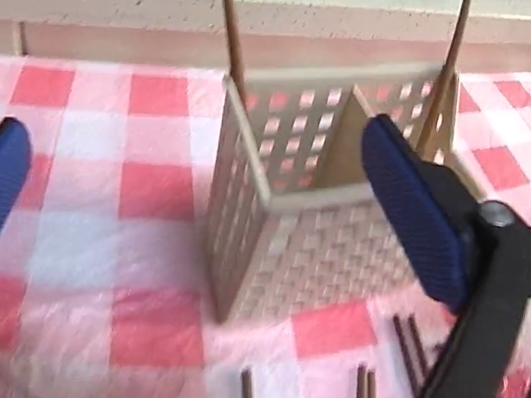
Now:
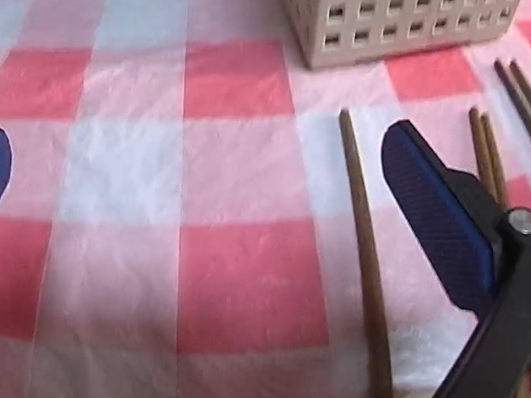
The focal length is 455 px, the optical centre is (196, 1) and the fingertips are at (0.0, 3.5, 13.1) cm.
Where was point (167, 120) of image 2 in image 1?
[95, 364]
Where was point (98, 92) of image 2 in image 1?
[34, 327]
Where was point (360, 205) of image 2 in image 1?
out of view
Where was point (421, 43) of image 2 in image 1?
[326, 306]
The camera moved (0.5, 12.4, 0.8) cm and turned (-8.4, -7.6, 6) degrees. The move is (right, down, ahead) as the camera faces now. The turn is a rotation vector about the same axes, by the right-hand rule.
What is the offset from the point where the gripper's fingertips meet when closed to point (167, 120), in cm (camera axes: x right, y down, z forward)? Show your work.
In image 1: (95, 364)
Lens distortion: too large to triangulate
Estimated depth ≈ 22.3 cm
Right of the camera = (x - centre x) * depth / focal length = (167 - 196) * 22.3 / 455 = -1.4 cm
Down from the camera = (y - centre y) * depth / focal length = (120 - 1) * 22.3 / 455 = 5.8 cm
From the fingertips = (right, down, depth) - fingertips = (-1.4, 5.8, 22.3) - (0.0, 3.5, 13.1) = (-1.4, 2.3, 9.2) cm
Between the fingers? no
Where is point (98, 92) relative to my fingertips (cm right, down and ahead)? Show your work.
In image 1: (34, 327)
Lens distortion: too large to triangulate
Estimated depth ≈ 24.1 cm
Right of the camera ≈ -5.4 cm
Down from the camera ≈ 4.9 cm
From the fingertips = (right, down, depth) - fingertips = (-5.4, 4.9, 24.1) - (0.0, 3.5, 13.1) = (-5.4, 1.4, 11.0) cm
Between the fingers? no
